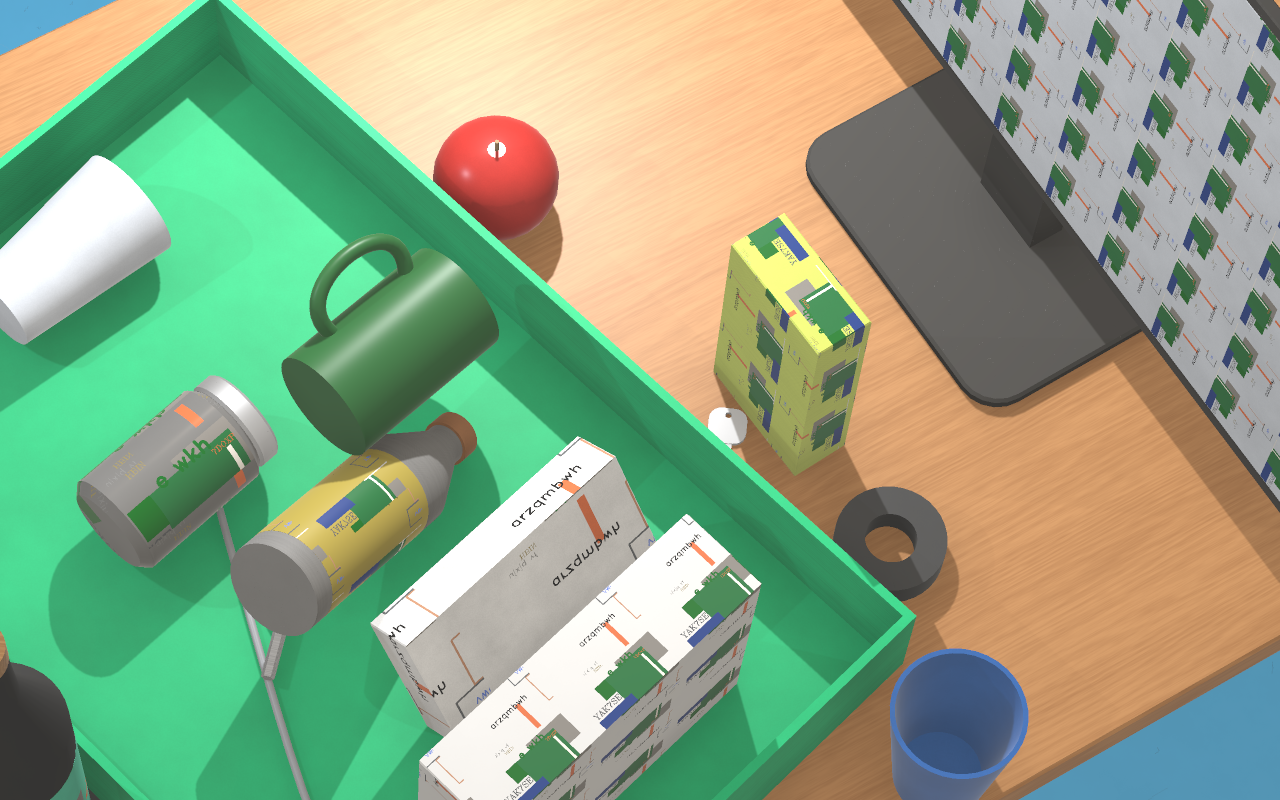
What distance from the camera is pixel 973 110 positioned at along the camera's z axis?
8.146 feet

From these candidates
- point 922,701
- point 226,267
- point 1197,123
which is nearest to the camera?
point 1197,123

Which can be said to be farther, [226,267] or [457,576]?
[226,267]

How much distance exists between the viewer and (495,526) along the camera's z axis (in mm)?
2258

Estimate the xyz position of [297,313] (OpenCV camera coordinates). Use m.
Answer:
(-0.213, -0.054, 2.406)

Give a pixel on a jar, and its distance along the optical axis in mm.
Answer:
[176, 471], 2279 mm

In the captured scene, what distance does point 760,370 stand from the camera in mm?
2325

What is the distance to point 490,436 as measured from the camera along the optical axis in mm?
2375

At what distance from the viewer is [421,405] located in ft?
7.815

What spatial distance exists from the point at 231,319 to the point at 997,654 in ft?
1.696

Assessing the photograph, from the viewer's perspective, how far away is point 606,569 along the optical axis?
7.527 feet

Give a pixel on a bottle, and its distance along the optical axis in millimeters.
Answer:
(348, 526), 2237 millimeters

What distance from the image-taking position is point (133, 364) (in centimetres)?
238.5

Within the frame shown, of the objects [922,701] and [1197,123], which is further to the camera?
[922,701]

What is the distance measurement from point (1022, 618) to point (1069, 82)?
33.3 cm

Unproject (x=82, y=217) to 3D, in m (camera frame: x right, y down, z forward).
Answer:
(-0.339, -0.111, 2.350)

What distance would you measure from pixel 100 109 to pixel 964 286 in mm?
552

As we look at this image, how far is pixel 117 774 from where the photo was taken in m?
2.193

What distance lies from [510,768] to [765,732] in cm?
23.8
